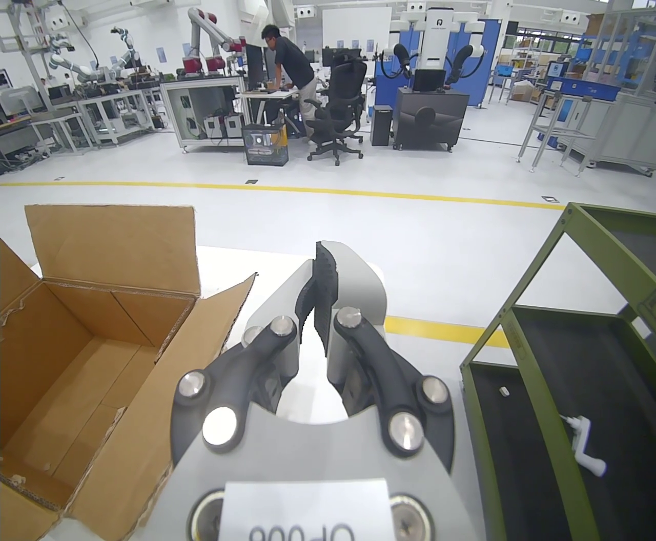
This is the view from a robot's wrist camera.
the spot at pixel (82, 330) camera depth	0.450 m
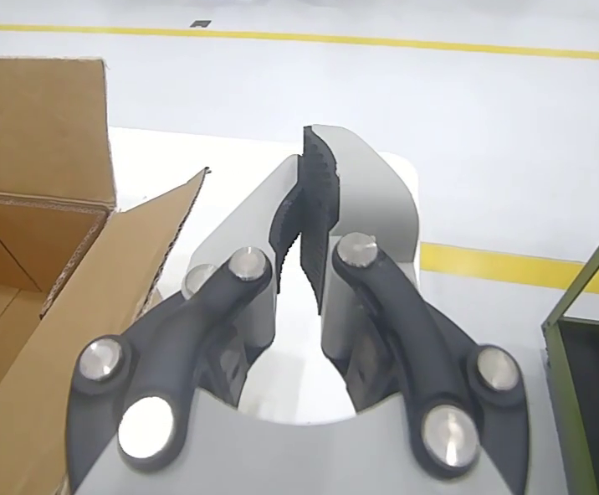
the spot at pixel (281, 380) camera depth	0.411 m
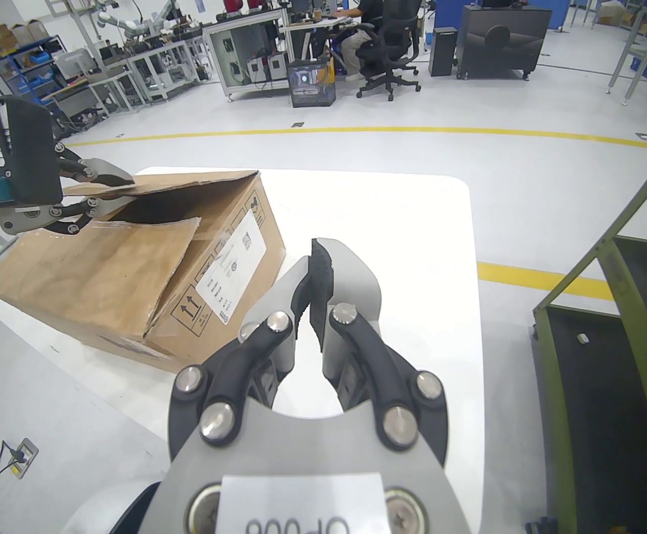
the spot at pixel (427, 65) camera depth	2.935 m
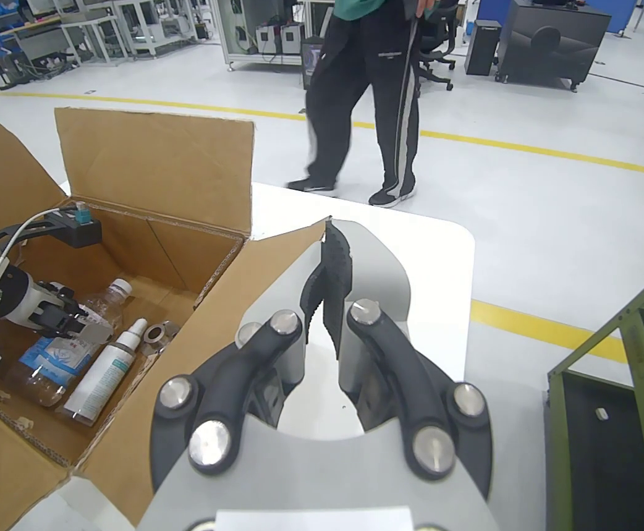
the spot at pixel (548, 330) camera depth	1.037 m
